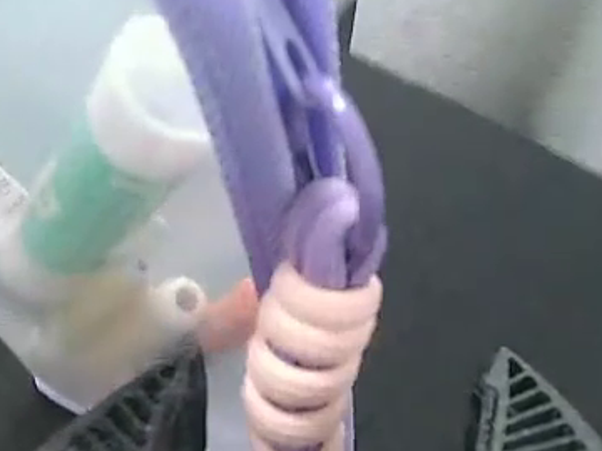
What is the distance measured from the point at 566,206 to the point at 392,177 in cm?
8.6

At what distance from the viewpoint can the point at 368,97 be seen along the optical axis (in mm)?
430

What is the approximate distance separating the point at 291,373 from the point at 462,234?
261 mm

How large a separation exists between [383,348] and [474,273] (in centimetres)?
6.4

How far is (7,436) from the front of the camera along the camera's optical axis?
0.25 metres

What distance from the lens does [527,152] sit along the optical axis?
412 millimetres

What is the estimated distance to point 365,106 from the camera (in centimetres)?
42.3

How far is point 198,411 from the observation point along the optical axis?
12.1 cm

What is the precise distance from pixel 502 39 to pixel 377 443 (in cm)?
33.4

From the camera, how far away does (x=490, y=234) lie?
35.8 cm

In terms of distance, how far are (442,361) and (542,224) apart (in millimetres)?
107

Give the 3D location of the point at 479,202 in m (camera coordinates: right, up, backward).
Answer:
(0.086, 0.011, -0.374)

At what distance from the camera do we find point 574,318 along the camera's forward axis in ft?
1.07

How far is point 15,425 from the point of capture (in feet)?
0.83

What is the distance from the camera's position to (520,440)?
10.4cm

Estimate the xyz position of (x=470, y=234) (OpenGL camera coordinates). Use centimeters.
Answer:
(7.9, -0.4, -35.6)

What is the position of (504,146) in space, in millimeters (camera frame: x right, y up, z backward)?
(108, 42, -413)

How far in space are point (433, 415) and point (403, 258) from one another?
0.08 metres
